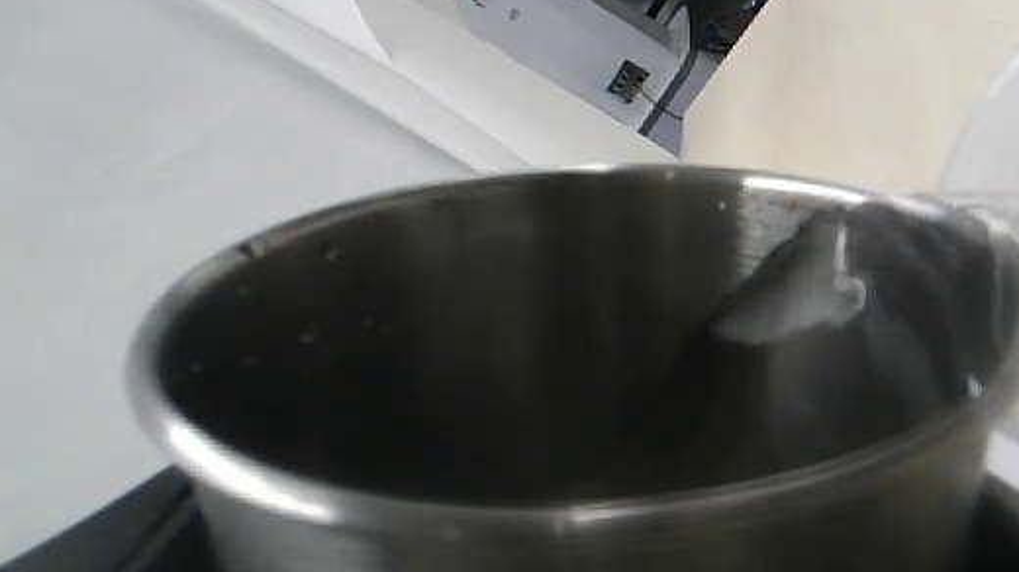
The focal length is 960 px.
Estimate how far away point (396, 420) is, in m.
0.14
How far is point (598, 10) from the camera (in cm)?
270.3
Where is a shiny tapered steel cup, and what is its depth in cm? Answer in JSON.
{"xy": [586, 469], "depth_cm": 15.6}
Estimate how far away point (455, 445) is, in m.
0.15
